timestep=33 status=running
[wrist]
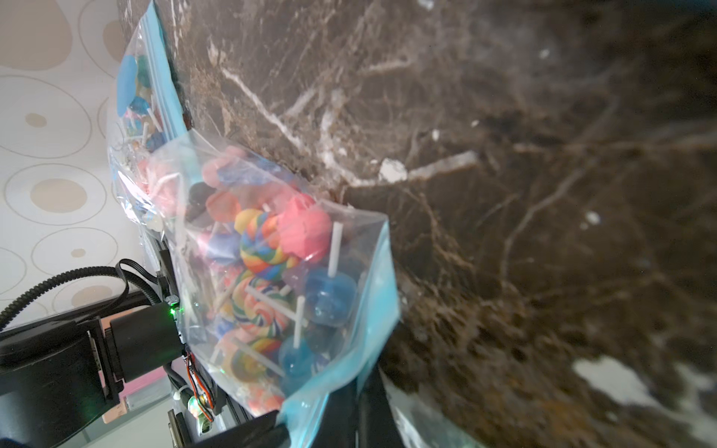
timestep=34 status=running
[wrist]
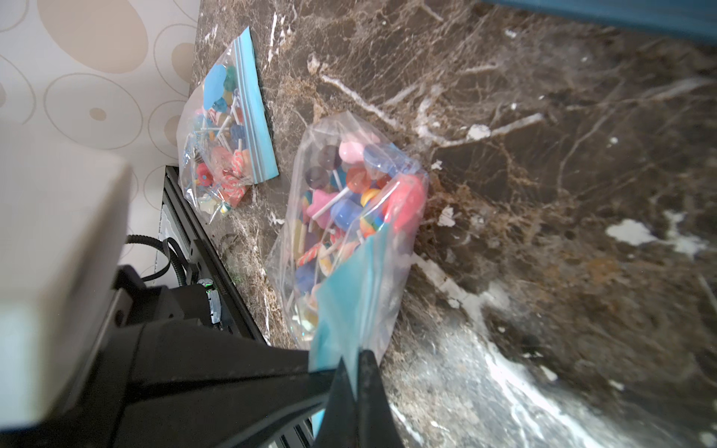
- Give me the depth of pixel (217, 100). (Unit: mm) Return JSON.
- {"estimate_mm": 250}
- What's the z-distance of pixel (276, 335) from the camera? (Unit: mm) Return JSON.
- {"estimate_mm": 234}
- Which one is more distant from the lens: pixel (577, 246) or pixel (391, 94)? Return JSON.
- {"estimate": "pixel (391, 94)"}
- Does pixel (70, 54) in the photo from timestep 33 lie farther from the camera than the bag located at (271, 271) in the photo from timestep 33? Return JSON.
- {"estimate": true}
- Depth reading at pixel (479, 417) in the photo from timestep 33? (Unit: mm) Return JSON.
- {"estimate_mm": 69}
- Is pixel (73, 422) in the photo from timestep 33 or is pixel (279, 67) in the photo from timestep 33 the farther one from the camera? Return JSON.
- {"estimate": "pixel (73, 422) in the photo from timestep 33"}
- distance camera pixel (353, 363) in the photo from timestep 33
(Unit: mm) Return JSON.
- {"estimate_mm": 85}
